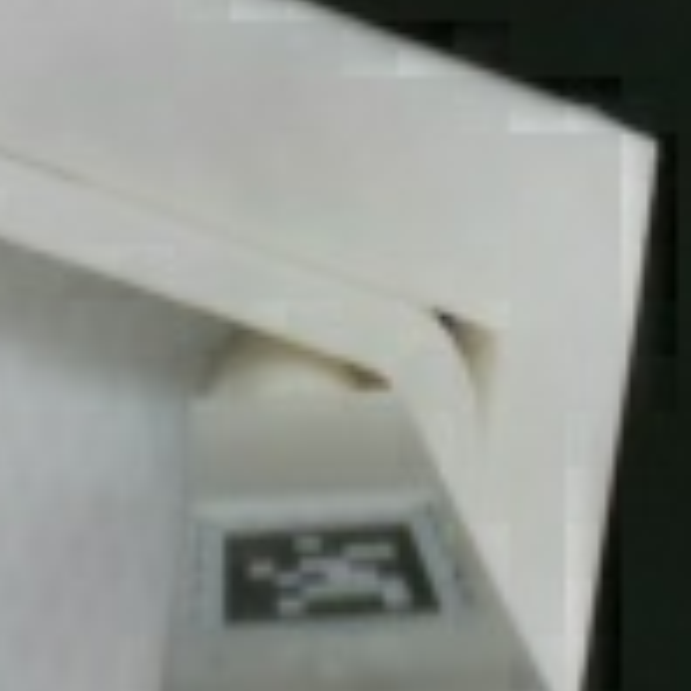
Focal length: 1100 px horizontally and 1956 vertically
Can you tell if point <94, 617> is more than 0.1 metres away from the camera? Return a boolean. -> True
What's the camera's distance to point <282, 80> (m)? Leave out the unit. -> 0.157
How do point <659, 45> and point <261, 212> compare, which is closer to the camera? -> point <261, 212>
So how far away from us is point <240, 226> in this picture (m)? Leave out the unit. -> 0.159
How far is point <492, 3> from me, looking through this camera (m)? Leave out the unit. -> 0.189
